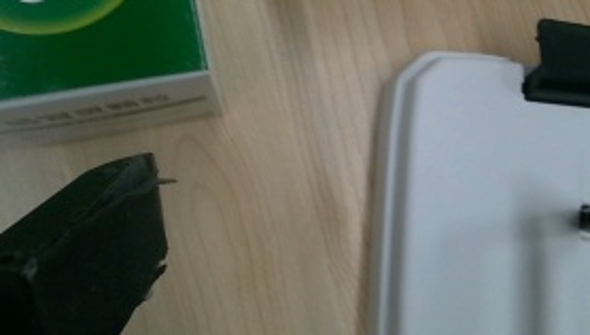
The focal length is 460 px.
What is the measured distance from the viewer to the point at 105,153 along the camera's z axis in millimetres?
199

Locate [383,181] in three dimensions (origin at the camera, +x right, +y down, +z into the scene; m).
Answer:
(0.038, 0.006, 0.198)

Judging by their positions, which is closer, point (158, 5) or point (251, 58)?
point (158, 5)

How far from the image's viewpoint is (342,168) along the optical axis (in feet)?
0.683

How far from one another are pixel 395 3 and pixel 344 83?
0.157ft

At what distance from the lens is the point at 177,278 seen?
0.199m

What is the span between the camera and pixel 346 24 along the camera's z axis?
0.693ft

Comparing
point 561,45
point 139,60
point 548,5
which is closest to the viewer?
point 139,60

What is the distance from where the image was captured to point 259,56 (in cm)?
20.7

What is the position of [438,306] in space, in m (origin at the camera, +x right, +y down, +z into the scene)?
(0.057, 0.055, 0.181)

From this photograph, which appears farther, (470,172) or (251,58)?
(251,58)

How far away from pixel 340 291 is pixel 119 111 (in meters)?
0.117

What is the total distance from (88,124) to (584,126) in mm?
200

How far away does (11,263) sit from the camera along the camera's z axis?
0.060 m

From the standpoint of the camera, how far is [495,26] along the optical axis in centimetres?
21.9

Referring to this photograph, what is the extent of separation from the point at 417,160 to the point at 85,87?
0.120m

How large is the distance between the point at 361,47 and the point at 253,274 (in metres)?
0.113

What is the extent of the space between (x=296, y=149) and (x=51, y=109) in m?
0.098

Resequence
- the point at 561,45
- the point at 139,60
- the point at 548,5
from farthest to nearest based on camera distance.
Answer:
the point at 548,5 > the point at 561,45 > the point at 139,60

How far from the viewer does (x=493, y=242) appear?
0.605 ft

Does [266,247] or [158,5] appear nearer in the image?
[158,5]

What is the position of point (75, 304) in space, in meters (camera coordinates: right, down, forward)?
(-0.029, 0.018, 0.067)

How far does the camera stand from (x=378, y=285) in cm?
19.6
